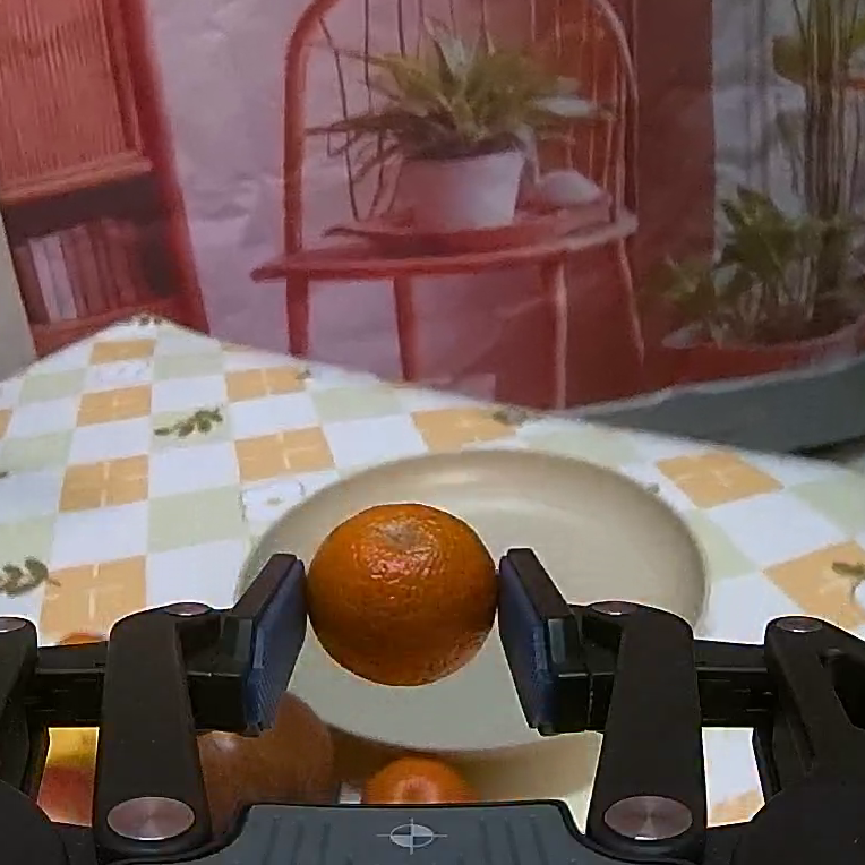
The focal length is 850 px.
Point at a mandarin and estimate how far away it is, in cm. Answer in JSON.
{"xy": [399, 580], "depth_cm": 13.0}
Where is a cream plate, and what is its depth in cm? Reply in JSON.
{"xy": [607, 539], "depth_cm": 37.9}
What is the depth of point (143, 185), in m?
0.876
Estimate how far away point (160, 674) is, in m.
0.081
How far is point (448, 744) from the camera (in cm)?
25.7
